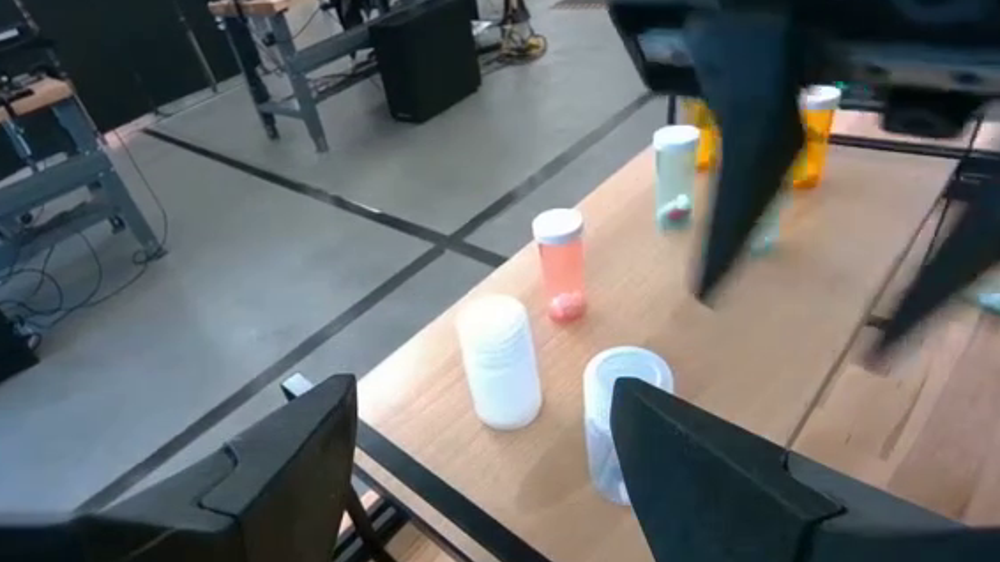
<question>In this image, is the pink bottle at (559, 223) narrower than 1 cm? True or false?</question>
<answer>False.</answer>
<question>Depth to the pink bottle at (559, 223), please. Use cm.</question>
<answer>29.9 cm.</answer>
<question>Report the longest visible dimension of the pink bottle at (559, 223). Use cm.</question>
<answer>6.5 cm.</answer>
